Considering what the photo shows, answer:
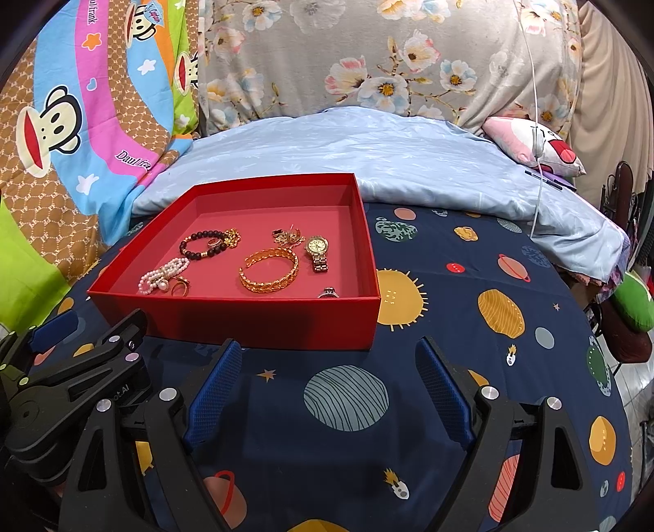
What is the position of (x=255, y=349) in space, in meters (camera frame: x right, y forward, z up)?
(-0.050, 0.164, -0.050)

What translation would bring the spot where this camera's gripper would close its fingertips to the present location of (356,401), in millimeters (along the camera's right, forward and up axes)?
(15, 7, -37)

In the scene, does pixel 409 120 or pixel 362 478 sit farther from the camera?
pixel 409 120

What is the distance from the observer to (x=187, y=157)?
1.853 feet

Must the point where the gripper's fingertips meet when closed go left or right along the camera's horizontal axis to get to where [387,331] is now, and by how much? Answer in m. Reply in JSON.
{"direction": "right", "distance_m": 0.042}

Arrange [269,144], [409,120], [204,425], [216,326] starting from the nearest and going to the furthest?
[204,425] → [216,326] → [269,144] → [409,120]

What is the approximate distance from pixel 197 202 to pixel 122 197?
0.614 feet

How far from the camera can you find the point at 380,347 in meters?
0.168

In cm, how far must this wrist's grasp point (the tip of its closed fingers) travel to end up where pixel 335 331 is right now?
2.3

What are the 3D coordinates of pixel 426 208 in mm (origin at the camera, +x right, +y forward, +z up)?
(143, 345, 98)

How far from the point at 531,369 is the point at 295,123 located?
1004 millimetres

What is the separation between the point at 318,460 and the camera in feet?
0.358

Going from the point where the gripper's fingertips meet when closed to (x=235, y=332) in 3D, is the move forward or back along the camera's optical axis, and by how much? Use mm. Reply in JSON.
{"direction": "forward", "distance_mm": 25}

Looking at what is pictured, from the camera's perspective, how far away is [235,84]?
81.4cm

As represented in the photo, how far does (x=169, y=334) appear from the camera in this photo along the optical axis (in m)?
0.164

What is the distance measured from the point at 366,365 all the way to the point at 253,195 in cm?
28.1

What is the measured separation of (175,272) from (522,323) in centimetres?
34.3

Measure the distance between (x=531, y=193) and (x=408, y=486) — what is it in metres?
0.535

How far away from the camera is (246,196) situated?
33.7 cm

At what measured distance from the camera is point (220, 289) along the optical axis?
21.9 centimetres

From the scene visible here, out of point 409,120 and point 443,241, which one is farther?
point 409,120

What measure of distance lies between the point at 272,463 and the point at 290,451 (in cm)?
1.3

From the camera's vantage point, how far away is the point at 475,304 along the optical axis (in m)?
0.196

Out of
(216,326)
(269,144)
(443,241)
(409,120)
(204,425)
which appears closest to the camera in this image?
(204,425)

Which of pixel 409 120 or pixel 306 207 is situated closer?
pixel 306 207

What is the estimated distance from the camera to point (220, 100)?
86.2cm

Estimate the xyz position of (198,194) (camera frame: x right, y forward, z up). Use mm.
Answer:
(-197, 332, 122)
